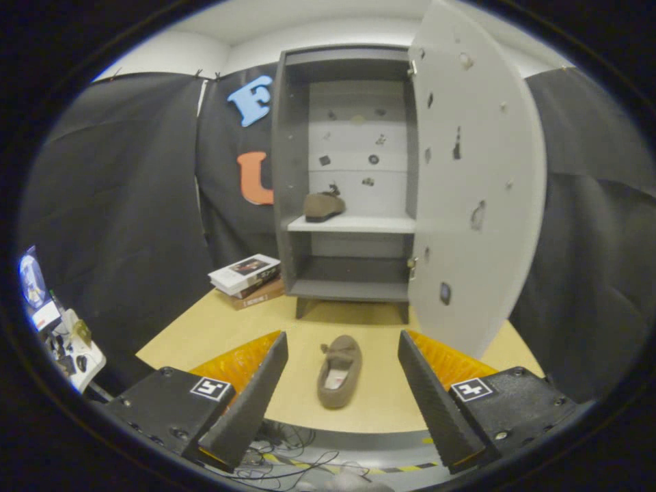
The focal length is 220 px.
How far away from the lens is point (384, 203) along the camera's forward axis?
76.2 cm

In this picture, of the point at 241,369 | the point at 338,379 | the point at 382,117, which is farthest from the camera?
the point at 382,117

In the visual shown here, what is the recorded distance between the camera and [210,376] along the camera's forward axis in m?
0.081

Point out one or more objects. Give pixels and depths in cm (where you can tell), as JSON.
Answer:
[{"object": "grey shoe cabinet", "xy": [290, 171], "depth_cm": 60.1}, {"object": "cabinet door", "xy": [478, 171]}, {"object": "light shelf", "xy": [369, 223], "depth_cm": 58.3}, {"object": "pale wooden table", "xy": [212, 328], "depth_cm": 61.5}]

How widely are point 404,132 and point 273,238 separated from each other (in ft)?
2.465

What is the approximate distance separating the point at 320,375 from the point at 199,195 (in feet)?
3.630

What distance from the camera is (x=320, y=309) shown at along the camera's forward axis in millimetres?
740

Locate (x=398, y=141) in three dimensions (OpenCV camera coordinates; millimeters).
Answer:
(237, -421, 676)

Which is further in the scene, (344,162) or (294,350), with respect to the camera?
(344,162)

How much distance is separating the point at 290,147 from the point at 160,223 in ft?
2.564

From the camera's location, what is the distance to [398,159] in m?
0.697

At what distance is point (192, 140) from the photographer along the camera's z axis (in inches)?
35.75

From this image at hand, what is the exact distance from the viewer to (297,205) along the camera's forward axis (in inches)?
26.56

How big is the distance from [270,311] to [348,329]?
287 millimetres

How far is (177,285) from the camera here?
3.117 feet

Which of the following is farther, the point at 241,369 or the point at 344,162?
the point at 344,162

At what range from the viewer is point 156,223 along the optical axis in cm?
84.6

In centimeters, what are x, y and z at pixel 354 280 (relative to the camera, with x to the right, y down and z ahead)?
(8.2, 12.1, 67.4)
